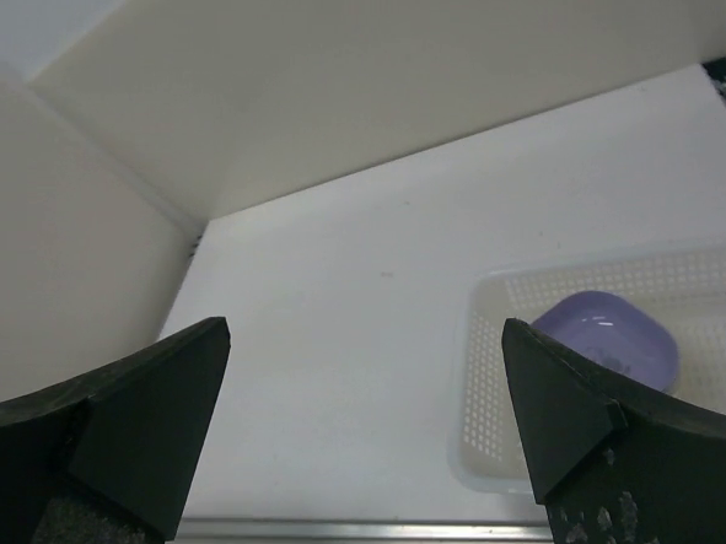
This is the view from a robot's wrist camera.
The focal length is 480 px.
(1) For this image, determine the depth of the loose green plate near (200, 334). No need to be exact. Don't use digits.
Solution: not in the image
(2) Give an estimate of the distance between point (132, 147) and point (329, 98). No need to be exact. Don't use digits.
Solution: forty-eight centimetres
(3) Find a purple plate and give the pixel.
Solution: (605, 332)
